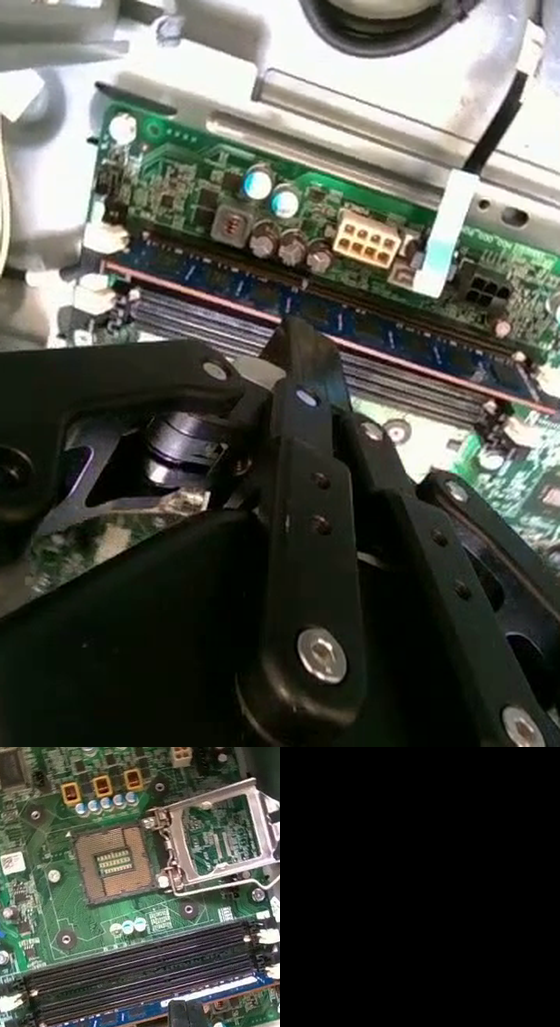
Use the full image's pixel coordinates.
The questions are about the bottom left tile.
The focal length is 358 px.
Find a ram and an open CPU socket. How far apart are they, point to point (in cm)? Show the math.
Ram: at (96, 1024), depth: about 19.3 cm
Open CPU socket: at (107, 862), depth: about 21.1 cm
Gap in the image plane: about 9.0 cm
Depth gap = 21.1 - 19.3 = 1.8 cm
Straight-line distance = sqrt(gap in the image plane^2 + depth gap^2) = sqrt(9.0^2 + 1.8^2) = 9.2 cm
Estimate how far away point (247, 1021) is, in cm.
21.9
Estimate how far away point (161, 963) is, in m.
0.210
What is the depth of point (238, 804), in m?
0.214
